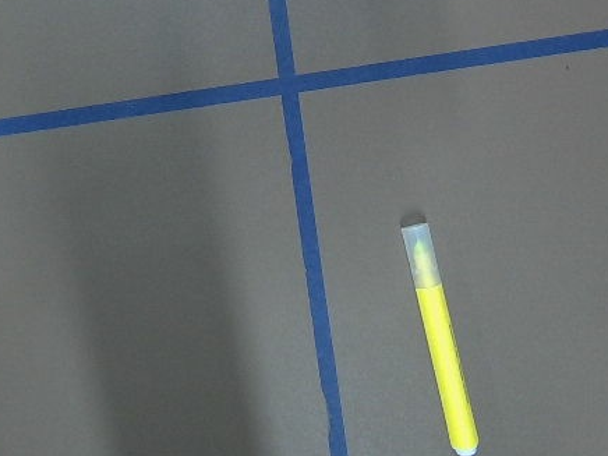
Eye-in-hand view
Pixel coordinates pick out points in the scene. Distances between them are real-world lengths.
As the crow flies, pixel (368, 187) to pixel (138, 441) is two hundred three millimetres.
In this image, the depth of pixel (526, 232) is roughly three hundred seventy-five millimetres.
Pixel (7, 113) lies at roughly three hundred seventy-seven millimetres from the camera.
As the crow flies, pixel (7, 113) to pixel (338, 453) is two hundred eighty-one millimetres.
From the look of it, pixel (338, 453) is three hundred eighty-seven millimetres from the camera.
